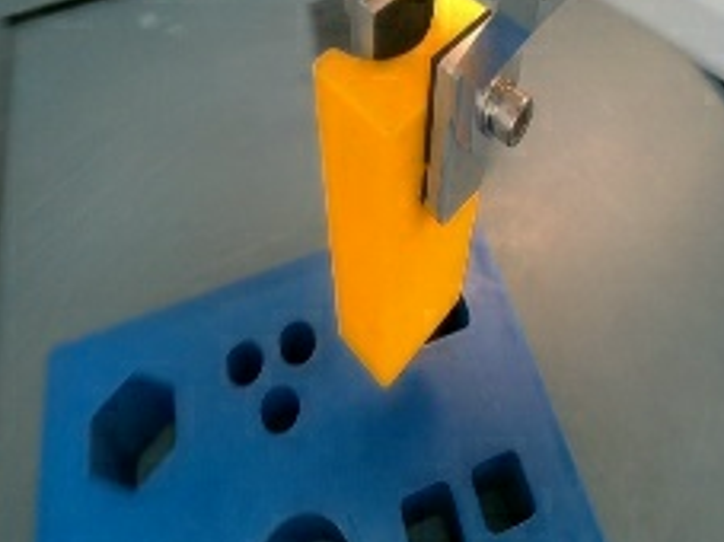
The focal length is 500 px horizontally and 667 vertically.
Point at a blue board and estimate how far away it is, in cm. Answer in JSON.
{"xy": [189, 451], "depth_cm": 22.7}
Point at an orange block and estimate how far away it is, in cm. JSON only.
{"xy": [397, 272], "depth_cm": 15.9}
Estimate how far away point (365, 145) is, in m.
0.128
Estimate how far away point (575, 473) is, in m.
0.219
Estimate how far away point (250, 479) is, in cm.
22.1
